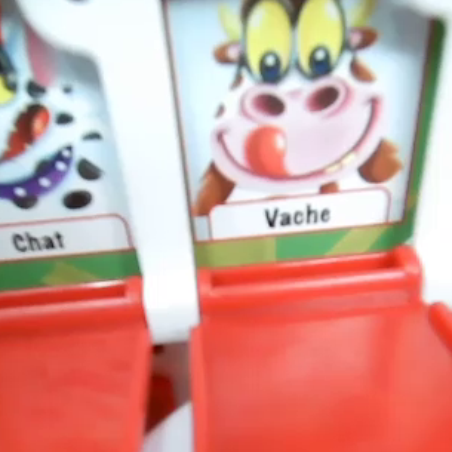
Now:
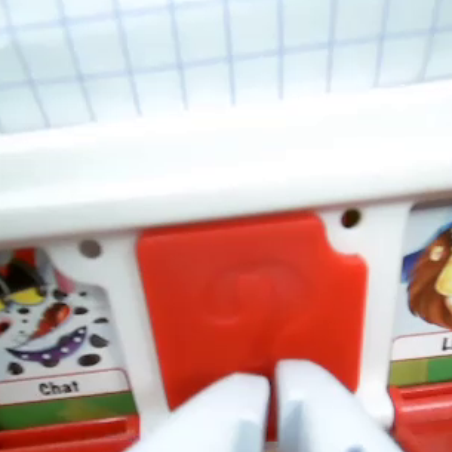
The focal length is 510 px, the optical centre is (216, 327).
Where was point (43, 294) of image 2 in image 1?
[13, 88]
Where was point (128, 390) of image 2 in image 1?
[129, 248]
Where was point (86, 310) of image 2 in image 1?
[72, 118]
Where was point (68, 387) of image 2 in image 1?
[51, 241]
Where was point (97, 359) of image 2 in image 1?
[87, 199]
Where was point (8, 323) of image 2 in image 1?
out of view
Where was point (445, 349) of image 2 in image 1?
out of view
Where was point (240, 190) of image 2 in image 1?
out of view
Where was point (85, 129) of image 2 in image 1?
out of view
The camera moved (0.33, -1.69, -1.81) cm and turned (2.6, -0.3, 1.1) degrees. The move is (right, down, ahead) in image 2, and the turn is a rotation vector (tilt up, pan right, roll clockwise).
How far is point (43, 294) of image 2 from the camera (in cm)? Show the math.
Match in image 1: (13, 88)
Lens distortion: small
With the camera's turn undone = (13, 88) rotated by (-2.6, 0.3, -1.1) degrees = (16, 120)
Parallax in y = 120 - 294 = -174 px
Pixels from centre = 120 - 327 = -207 px
Depth = (focal length * move down - pixels from centre * move ahead) / parallax = (510 * (-1.69) - (-207) * (-1.81)) / (-174) = (-861.9 - 374.67) / (-174) = -1236.57 / (-174) = 7.1 cm
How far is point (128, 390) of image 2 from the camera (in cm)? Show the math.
Match in image 1: (129, 248)
Lens distortion: small
With the camera's turn undone = (129, 248) rotated by (-2.6, 0.3, -1.1) degrees = (131, 273)
Parallax in y = 273 - 390 = -117 px
Pixels from centre = 273 - 327 = -54 px
Depth = (focal length * move down - pixels from centre * move ahead) / parallax = (510 * (-1.69) - (-54) * (-1.81)) / (-117) = (-861.9 - 97.74) / (-117) = -959.64 / (-117) = 8.2 cm
